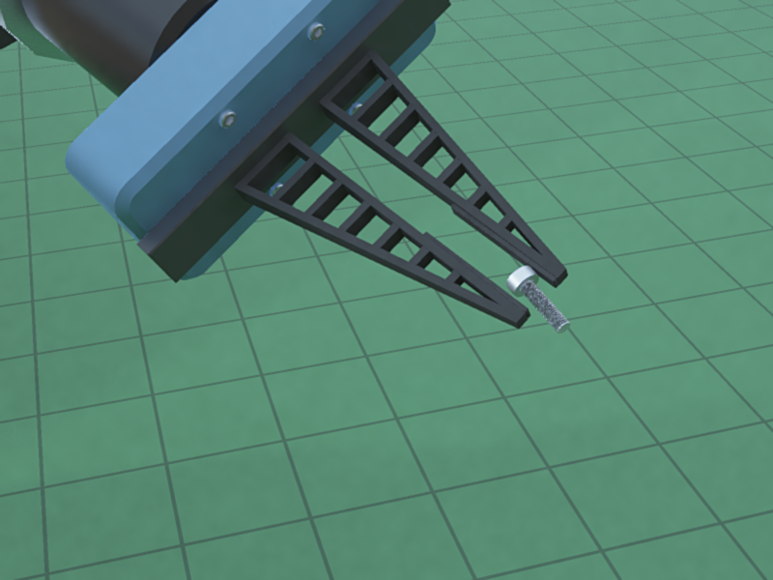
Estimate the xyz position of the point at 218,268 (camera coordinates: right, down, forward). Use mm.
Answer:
(-92, -12, 631)

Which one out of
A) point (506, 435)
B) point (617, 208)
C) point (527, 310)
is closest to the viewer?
point (527, 310)

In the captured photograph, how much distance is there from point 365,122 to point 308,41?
27 mm

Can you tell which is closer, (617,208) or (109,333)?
(109,333)

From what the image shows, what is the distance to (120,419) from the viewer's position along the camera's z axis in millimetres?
517

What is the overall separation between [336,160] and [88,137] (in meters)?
0.445

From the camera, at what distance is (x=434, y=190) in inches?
11.86

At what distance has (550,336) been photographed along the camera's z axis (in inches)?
22.34

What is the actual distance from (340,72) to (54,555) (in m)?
0.236

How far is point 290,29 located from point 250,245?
0.354m

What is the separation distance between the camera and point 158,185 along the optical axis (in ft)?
0.991

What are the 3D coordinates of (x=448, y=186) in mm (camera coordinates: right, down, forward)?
(16, -27, 302)

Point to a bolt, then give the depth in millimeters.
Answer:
(528, 287), 281 millimeters

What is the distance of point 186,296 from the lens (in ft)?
1.990

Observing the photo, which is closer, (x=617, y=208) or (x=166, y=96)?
(x=166, y=96)

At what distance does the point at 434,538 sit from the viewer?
0.448m

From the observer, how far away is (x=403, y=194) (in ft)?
2.308

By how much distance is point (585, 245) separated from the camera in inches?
25.42
